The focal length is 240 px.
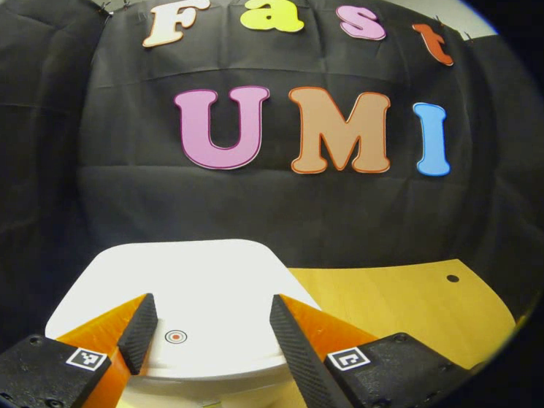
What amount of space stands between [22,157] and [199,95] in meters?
0.595

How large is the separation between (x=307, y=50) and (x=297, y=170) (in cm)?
46.2

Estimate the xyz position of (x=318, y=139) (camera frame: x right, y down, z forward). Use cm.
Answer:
(15.3, -22.1, 68.6)

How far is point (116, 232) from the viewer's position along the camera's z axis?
0.757 meters

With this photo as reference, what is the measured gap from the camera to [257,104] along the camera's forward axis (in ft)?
2.154

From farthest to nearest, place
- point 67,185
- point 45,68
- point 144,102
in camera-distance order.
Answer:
1. point 144,102
2. point 67,185
3. point 45,68

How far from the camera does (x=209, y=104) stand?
2.162 feet

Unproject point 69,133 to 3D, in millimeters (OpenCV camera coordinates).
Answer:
(-667, -275, 520)

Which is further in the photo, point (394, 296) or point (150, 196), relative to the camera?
point (150, 196)

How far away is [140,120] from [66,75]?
1.174 ft

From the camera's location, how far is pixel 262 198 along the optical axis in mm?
743

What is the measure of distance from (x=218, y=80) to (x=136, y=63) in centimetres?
35.7

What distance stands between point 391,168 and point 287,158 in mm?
363

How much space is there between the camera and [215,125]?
68.2 cm

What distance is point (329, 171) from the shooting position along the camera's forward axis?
2.355 ft

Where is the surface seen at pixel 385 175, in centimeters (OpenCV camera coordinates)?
(39.0, -10.2, 71.5)

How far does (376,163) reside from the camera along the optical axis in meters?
0.706

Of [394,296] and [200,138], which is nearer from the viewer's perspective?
[394,296]

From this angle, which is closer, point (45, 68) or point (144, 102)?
point (45, 68)

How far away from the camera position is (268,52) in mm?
604

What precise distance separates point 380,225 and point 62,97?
1.201 m

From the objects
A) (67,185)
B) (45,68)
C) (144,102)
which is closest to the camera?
(45,68)

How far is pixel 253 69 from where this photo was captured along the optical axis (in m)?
0.623
